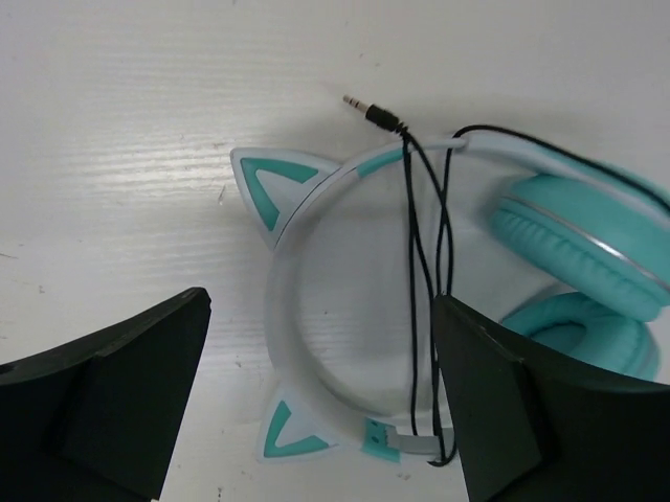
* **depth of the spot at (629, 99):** 23cm.
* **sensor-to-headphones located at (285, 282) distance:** 23cm.
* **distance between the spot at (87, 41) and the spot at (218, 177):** 9cm.
